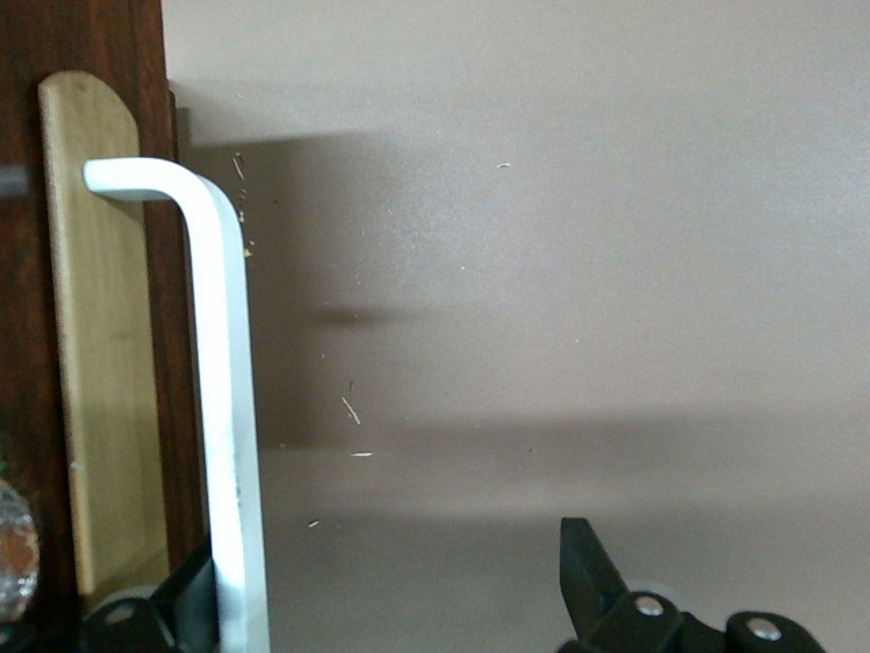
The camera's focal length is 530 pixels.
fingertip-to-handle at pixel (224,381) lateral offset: left: 39 mm
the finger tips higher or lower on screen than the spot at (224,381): lower
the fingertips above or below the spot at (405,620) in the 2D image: above
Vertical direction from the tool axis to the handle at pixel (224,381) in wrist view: up
